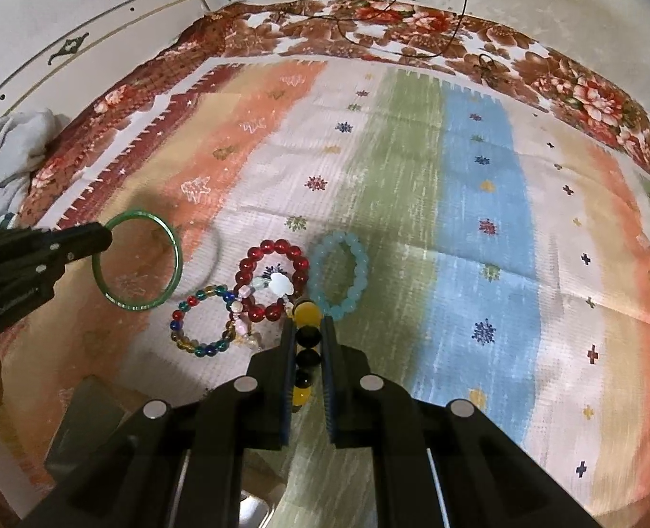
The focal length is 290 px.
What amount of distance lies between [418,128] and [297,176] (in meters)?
0.192

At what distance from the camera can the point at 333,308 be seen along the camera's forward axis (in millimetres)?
234

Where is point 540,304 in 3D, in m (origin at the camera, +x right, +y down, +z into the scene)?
(0.207, 0.039, 0.224)

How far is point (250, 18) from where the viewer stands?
630 mm

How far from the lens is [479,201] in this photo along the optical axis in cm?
29.0

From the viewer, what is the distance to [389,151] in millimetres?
334

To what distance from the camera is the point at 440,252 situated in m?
0.259

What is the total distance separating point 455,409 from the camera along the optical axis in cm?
6.5

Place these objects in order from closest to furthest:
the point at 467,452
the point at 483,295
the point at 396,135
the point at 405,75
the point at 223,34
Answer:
the point at 467,452
the point at 483,295
the point at 396,135
the point at 405,75
the point at 223,34

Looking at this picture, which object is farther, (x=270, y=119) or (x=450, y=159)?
(x=270, y=119)

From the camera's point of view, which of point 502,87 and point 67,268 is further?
point 502,87

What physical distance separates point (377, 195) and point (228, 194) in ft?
0.528

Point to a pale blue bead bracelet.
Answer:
(340, 275)

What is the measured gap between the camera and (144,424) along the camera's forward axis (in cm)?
5.4

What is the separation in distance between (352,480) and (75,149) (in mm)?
670

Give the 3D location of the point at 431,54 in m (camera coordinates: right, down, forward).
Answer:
(0.254, -0.476, 0.514)

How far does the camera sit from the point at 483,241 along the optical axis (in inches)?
10.38

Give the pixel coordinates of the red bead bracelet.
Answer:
(272,277)

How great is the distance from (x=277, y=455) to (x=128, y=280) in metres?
0.216
